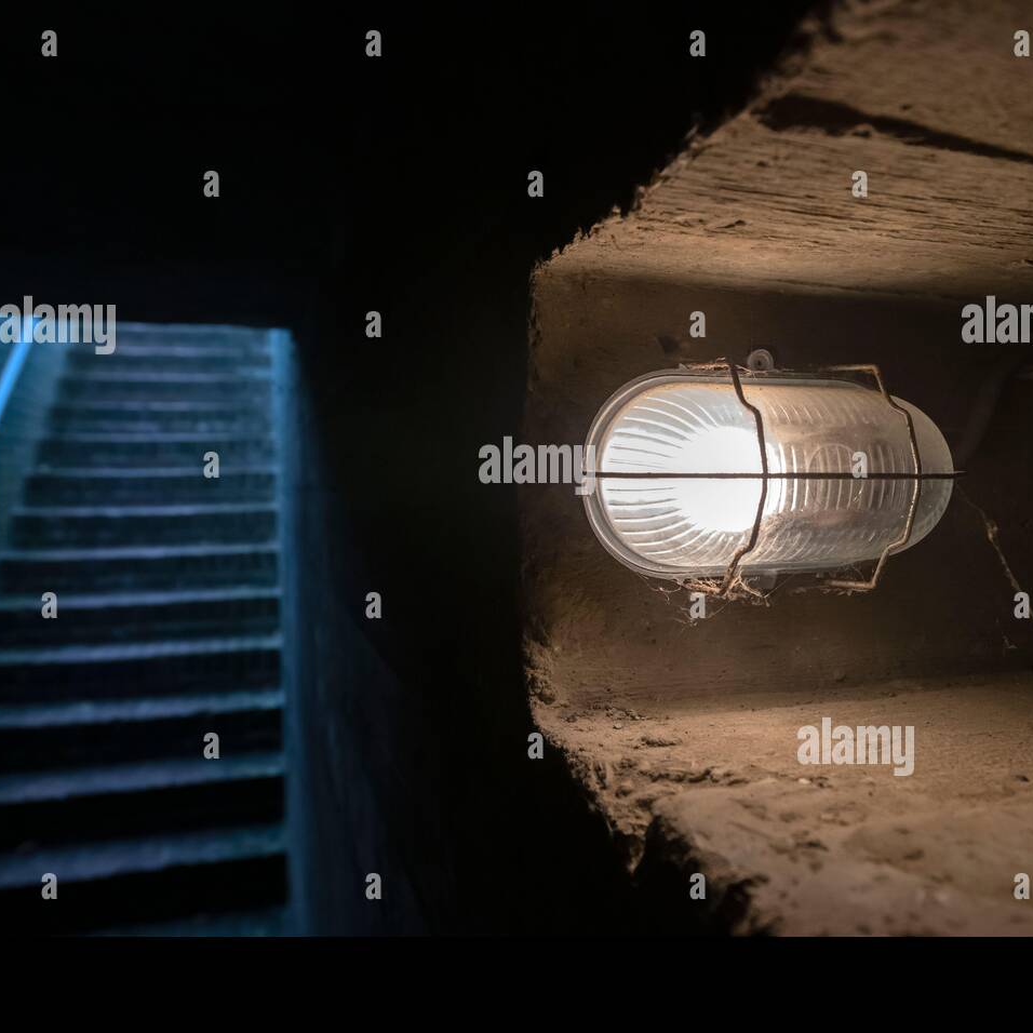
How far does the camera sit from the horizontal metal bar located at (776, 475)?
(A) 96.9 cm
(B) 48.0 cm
(B) 48.0 cm
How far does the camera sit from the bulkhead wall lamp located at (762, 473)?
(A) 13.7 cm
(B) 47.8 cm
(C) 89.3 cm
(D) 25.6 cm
(B) 47.8 cm
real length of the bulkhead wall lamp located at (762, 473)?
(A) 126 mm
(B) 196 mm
(B) 196 mm
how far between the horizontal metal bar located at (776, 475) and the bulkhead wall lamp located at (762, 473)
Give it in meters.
0.007 m
